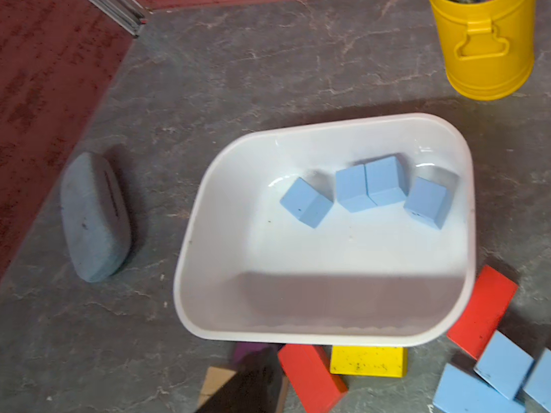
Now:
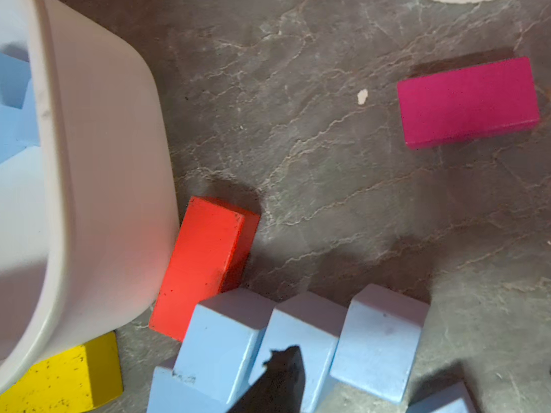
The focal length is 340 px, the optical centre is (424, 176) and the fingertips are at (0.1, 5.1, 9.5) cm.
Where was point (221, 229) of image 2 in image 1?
[502, 289]
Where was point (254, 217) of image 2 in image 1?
[516, 287]
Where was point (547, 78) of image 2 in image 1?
out of view
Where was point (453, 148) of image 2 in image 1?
out of view
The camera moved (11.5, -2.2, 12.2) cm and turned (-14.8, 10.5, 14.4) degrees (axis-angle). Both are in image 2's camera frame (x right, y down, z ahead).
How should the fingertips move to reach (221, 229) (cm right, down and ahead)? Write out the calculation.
Match in image 1: (502, 289)
Lens distortion: small
Corrected for the turn = (502, 289) rotated by (14.8, -10.5, -14.4) degrees = (450, 183)
Disparity in x = 450 − 221 = 229 px
Pixels from centre = 450 − 424 = 26 px
Depth = (focal length × move right − pixels from centre × move ahead) ÷ disparity = (340 × 11.5 − 26 × 12.2) ÷ 229 = (3910 − 317.2) ÷ 229 = 3592.8 ÷ 229 = 15.7 cm
Right of the camera = (x − centre x) × depth ÷ focal length = (221 − 424) × 15.7 ÷ 340 = -9.4 cm
Down from the camera = (y − centre y) × depth ÷ focal length = (229 − 176) × 15.7 ÷ 340 = 2.4 cm
Offset = (right, down, depth) − fingertips = (-9.4, 2.4, 15.7) − (0.1, 5.1, 9.5) = (-9.5, -2.7, 6.2) cm
Between the fingers? no
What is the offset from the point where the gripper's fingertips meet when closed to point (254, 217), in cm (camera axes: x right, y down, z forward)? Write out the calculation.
Match in image 1: (516, 287)
Lens distortion: small
Corrected for the turn = (516, 287) rotated by (14.8, -10.5, -14.4) degrees = (462, 177)
Disparity in x = 462 − 254 = 208 px
Pixels from centre = 462 − 424 = 38 px
Depth = (focal length × move right − pixels from centre × move ahead) ÷ disparity = (340 × 11.5 − 38 × 12.2) ÷ 208 = (3910 − 463.6) ÷ 208 = 3446.4 ÷ 208 = 16.6 cm
Right of the camera = (x − centre x) × depth ÷ focal length = (254 − 424) × 16.6 ÷ 340 = -8.3 cm
Down from the camera = (y − centre y) × depth ÷ focal length = (217 − 176) × 16.6 ÷ 340 = 2.0 cm
Offset = (right, down, depth) − fingertips = (-8.3, 2.0, 16.6) − (0.1, 5.1, 9.5) = (-8.4, -3.1, 7.1) cm
Between the fingers? no
